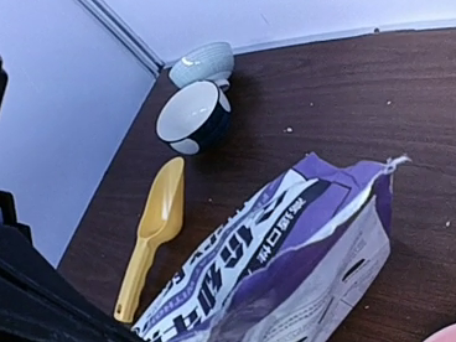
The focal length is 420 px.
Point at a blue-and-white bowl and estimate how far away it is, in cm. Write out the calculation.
Position in the image: (195, 119)
Opposite edges: (169, 144), (221, 92)
Span in the image = √((221 − 169)² + (144 − 92)²) = 74 px
Actual span ≈ 10.2 cm
Distance from the camera = focal length × actual span ÷ span in the image = 420 × 10.2 ÷ 74 = 57.9 cm
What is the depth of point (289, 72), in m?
0.600
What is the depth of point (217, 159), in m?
0.599
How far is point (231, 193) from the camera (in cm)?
54.7
